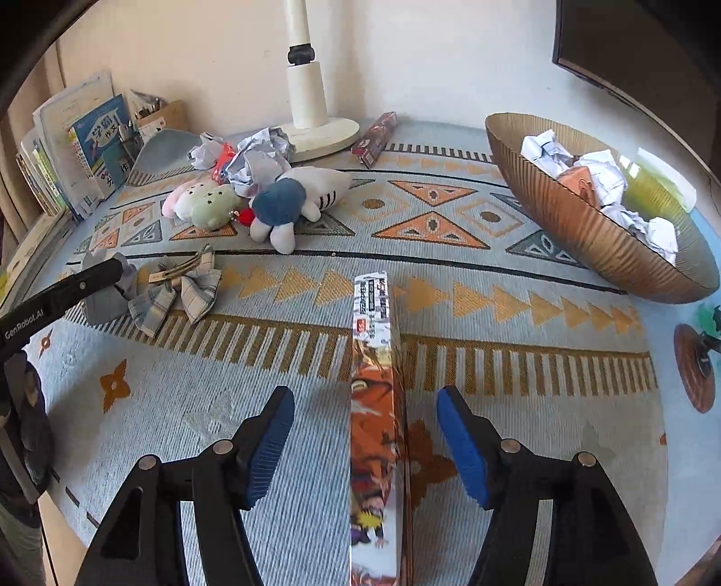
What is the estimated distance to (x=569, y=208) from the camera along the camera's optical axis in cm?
11.5

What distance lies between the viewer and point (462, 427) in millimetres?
86

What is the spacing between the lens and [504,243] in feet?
0.610

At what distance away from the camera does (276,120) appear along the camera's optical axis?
365 millimetres

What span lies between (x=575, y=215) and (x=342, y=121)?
1.090 ft

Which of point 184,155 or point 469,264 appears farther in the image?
point 184,155

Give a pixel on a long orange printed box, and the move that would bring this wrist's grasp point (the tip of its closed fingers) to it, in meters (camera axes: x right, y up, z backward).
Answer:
(376, 342), offset (0.004, 0.026, 0.006)

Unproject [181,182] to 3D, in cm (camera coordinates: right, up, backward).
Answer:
(-25.9, 19.6, -29.7)

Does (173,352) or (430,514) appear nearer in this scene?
(430,514)

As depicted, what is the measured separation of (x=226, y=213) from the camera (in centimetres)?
20.1

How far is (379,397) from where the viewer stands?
0.109 m

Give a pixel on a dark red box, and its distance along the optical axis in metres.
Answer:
(376, 137), 0.271 metres

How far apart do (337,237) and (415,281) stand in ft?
0.221

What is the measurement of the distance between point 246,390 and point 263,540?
0.077 metres

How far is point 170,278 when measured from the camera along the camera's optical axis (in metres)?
0.166

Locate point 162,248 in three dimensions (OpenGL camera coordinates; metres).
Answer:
(-0.194, 0.069, -0.210)

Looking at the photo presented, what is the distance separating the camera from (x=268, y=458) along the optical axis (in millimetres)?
81

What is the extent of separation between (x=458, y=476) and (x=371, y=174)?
259 mm

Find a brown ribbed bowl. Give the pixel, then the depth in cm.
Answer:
(577, 226), 11.8 cm

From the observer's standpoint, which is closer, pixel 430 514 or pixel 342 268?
pixel 430 514
